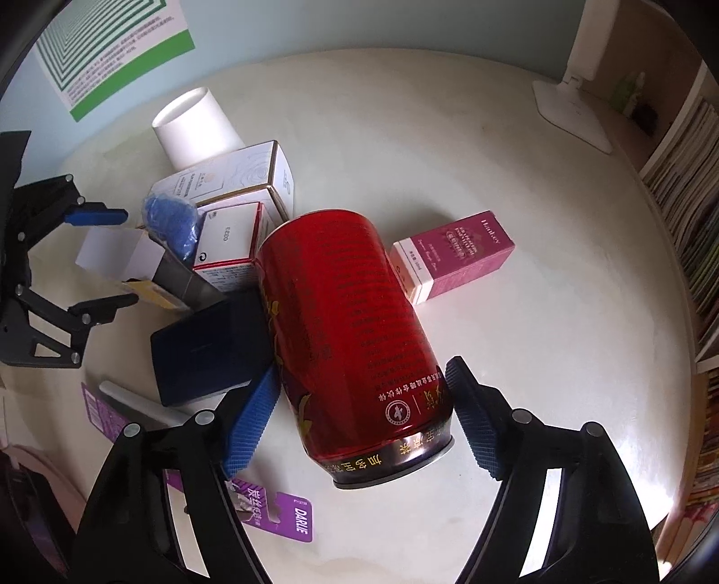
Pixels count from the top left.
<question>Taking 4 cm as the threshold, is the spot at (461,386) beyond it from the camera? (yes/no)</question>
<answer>yes</answer>
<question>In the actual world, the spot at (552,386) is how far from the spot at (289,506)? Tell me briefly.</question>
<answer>Roughly 16.6 cm in a straight line.</answer>
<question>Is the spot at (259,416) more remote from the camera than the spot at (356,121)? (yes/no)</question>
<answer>no</answer>
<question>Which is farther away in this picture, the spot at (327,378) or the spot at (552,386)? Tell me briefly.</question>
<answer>I think the spot at (552,386).</answer>
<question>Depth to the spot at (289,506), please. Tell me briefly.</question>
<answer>10.3 cm, roughly.</answer>
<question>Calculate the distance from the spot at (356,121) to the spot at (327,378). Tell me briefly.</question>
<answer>roughly 24.4 cm</answer>
